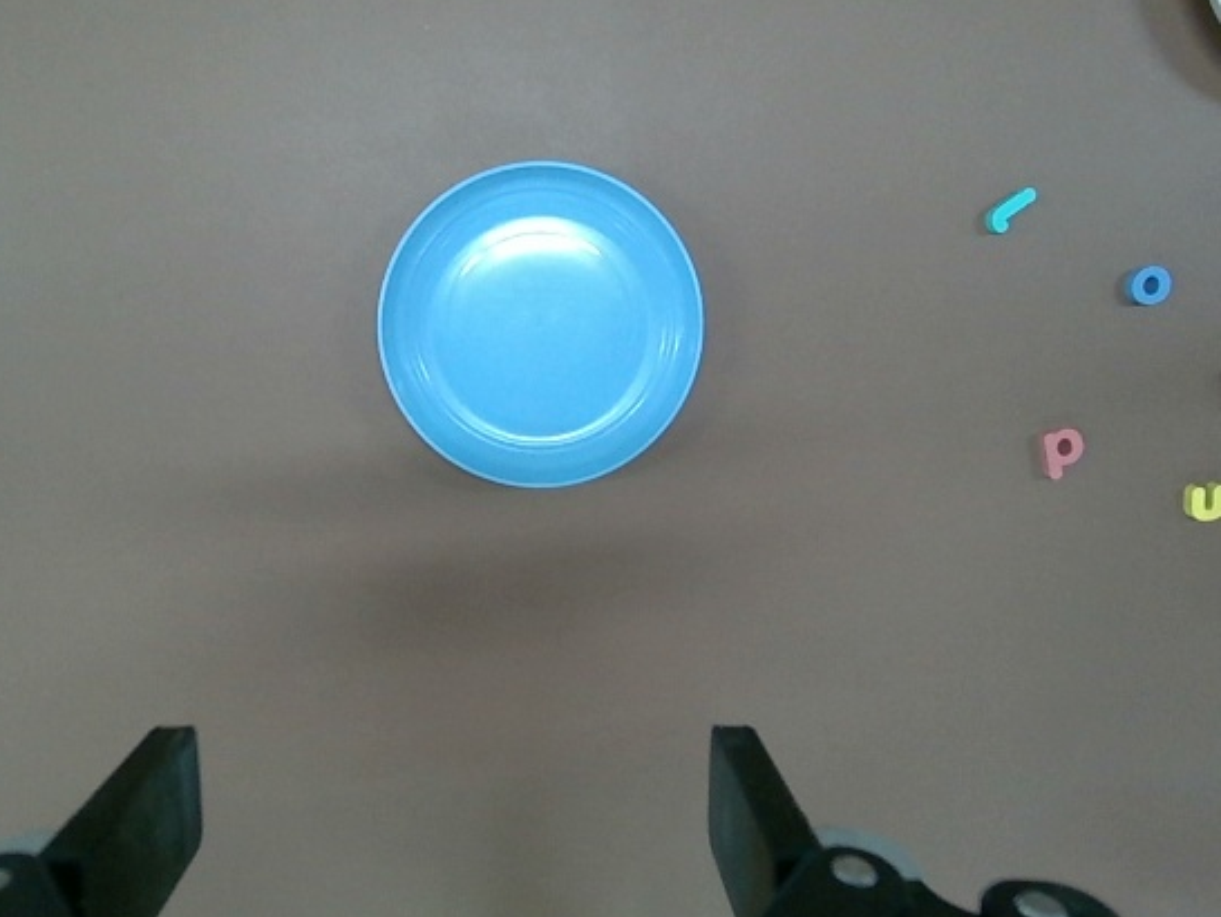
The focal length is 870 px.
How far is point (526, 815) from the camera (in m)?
0.599
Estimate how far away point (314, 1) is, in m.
0.514
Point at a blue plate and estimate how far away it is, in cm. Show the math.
Location: (542, 305)
Opposite edges: (426, 439), (656, 208)
Size in the image = sqrt((656 - 426)^2 + (439 - 208)^2) = 326 px
True size ≈ 19.7 cm
Distance = focal length * true size / size in the image = 870 * 19.7 / 326 = 52.6 cm
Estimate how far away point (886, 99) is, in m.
0.530
